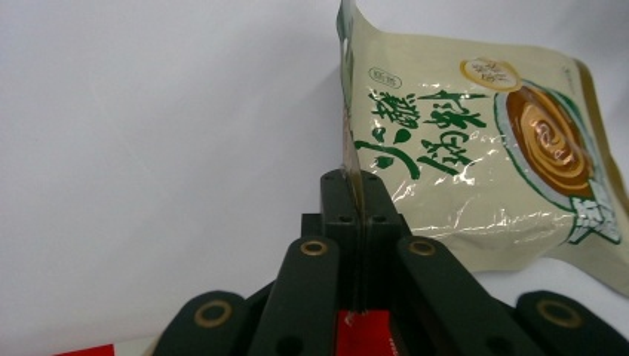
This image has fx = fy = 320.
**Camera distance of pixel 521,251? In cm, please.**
12.4 centimeters

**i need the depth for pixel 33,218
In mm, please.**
137 millimeters

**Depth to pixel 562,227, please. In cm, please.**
11.7 centimeters

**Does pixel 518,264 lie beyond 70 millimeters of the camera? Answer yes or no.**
yes

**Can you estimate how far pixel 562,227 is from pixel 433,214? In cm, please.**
4.7 centimeters

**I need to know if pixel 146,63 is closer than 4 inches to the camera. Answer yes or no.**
no

